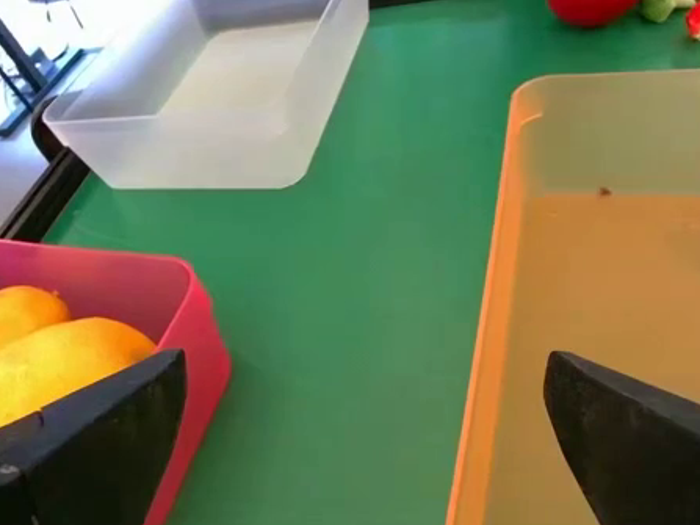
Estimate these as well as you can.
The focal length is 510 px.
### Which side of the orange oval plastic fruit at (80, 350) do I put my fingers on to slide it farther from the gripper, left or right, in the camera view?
Right.

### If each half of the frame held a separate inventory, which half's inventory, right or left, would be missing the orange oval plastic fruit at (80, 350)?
Right.

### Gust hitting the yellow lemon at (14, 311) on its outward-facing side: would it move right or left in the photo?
Right.

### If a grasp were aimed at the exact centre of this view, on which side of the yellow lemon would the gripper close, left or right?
Right.

